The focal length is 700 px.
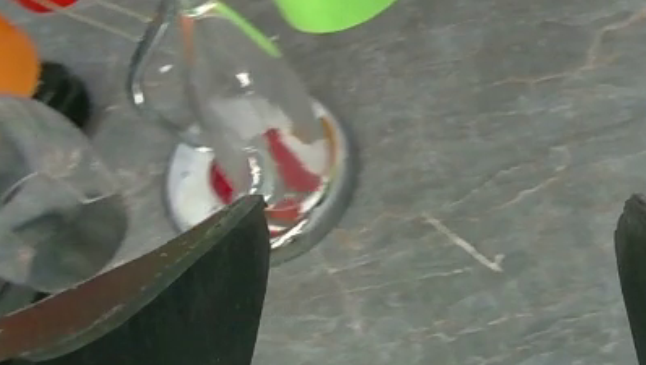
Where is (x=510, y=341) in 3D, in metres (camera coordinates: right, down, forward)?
(0.121, 0.102, 0.444)

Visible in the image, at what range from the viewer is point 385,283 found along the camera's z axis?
1.599ft

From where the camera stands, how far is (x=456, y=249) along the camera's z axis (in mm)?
481

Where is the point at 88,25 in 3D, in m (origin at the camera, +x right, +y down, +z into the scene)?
(-0.212, -0.147, 0.686)

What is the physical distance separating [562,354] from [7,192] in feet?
1.046

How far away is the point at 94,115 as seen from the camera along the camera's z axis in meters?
0.633

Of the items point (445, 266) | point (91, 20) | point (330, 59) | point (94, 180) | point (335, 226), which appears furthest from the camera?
point (91, 20)

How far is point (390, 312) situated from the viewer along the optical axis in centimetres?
47.8

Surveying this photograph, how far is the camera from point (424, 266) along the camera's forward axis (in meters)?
0.484

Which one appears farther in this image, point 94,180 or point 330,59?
point 330,59

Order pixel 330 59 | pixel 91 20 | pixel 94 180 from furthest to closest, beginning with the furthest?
pixel 91 20, pixel 330 59, pixel 94 180

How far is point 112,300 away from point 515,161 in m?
0.433

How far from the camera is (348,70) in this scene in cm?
57.6

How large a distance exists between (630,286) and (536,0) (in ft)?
1.537

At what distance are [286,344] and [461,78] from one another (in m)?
0.236

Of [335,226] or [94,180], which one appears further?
[335,226]

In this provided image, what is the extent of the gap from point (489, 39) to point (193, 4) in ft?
1.046

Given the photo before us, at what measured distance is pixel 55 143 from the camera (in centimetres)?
31.4

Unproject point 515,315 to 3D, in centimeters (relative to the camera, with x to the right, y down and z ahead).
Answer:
(12.6, 8.7, 45.0)

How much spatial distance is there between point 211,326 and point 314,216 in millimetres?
391

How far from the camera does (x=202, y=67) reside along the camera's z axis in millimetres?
326

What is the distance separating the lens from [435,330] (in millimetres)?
462

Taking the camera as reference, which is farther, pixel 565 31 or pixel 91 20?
pixel 91 20
